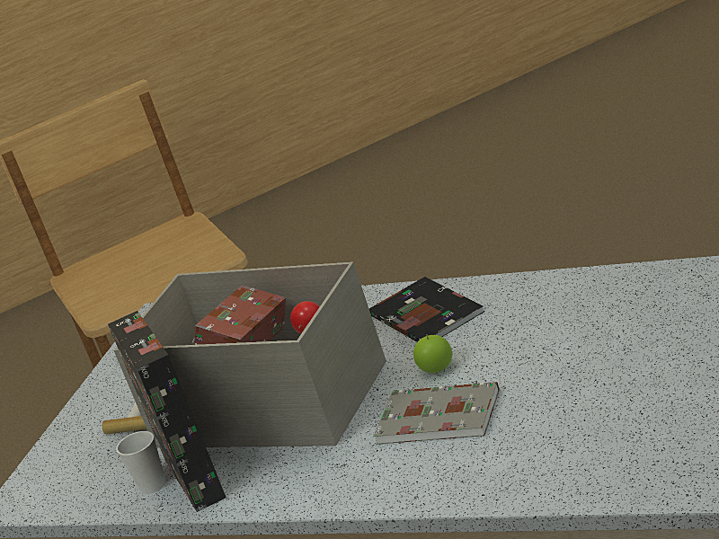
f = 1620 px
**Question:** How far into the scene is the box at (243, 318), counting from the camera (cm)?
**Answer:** 292 cm.

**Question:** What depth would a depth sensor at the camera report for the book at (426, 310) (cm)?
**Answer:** 314 cm.

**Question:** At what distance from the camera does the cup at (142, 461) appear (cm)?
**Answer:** 283 cm.

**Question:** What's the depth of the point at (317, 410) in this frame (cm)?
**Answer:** 281 cm.

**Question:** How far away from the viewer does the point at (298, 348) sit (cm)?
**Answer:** 275 cm.

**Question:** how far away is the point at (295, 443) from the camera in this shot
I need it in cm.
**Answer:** 287 cm.

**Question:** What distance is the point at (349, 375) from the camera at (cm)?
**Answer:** 290 cm.

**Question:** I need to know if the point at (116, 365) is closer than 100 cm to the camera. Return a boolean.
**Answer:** False

